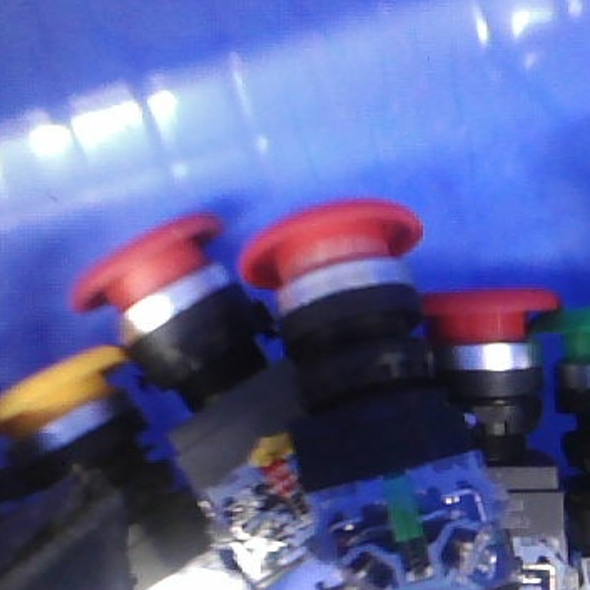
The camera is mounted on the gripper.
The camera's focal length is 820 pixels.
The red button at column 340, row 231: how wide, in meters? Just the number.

0.011

